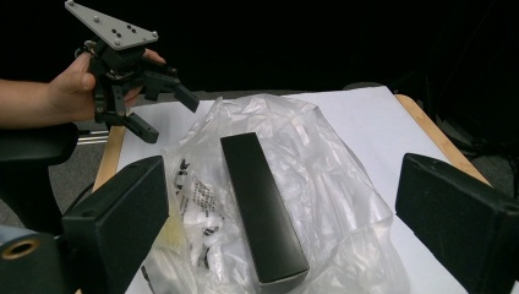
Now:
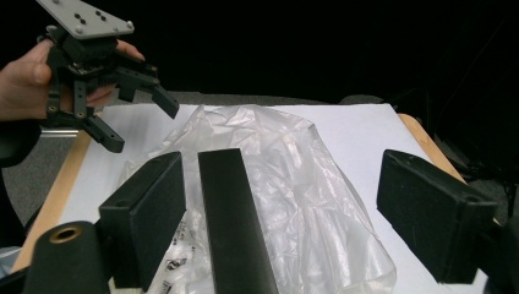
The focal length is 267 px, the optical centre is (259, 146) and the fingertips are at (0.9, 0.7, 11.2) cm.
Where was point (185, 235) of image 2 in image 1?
[215, 208]
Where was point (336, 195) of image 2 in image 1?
[340, 162]
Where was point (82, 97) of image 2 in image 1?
[120, 98]
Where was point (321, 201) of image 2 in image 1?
[328, 168]
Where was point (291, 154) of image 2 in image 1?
[300, 135]
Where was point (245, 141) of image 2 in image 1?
[259, 126]
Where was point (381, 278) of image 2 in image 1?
[381, 222]
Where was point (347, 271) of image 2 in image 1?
[355, 227]
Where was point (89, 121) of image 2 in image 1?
[129, 118]
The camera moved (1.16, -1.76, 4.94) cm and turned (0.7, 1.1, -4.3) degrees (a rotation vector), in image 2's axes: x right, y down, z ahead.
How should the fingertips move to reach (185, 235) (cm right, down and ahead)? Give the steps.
In image 1: (215, 208)
Lens distortion: small
With the camera's turn undone = (215, 208) rotated by (-0.7, -1.1, 4.3) degrees = (205, 208)
Parallax in y = 208 − 235 = -27 px
Pixels from centre = 208 − 146 = 62 px
Depth = (focal length × move down − pixels from centre × move ahead) ÷ parallax = (267 × (-1.76) − 62 × 4.94) ÷ (-27) = (-469.92 − 306.28) ÷ (-27) = -776.2 ÷ (-27) = 28.7 cm
Right of the camera = (x − centre x) × depth ÷ focal length = (185 − 259) × 28.7 ÷ 267 = -8.0 cm
Down from the camera = (y − centre y) × depth ÷ focal length = (235 − 146) × 28.7 ÷ 267 = 9.6 cm
From the fingertips = (right, down, depth) − fingertips = (-8.0, 9.6, 28.7) − (0.9, 0.7, 11.2) = (-8.9, 8.9, 17.5) cm
Between the fingers? no
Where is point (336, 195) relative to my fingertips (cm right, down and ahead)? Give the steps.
In image 1: (340, 162)
Lens distortion: small
With the camera's turn undone = (340, 162) rotated by (-0.7, -1.1, 4.3) degrees = (333, 171)
Parallax in y = 171 − 195 = -24 px
Pixels from centre = 171 − 146 = 25 px
Depth = (focal length × move down − pixels from centre × move ahead) ÷ parallax = (267 × (-1.76) − 25 × 4.94) ÷ (-24) = (-469.92 − 123.5) ÷ (-24) = -593.42 ÷ (-24) = 24.7 cm
Right of the camera = (x − centre x) × depth ÷ focal length = (336 − 259) × 24.7 ÷ 267 = 7.1 cm
Down from the camera = (y − centre y) × depth ÷ focal length = (195 − 146) × 24.7 ÷ 267 = 4.5 cm
From the fingertips = (right, down, depth) − fingertips = (7.1, 4.5, 24.7) − (0.9, 0.7, 11.2) = (6.2, 3.8, 13.5) cm
Between the fingers? no
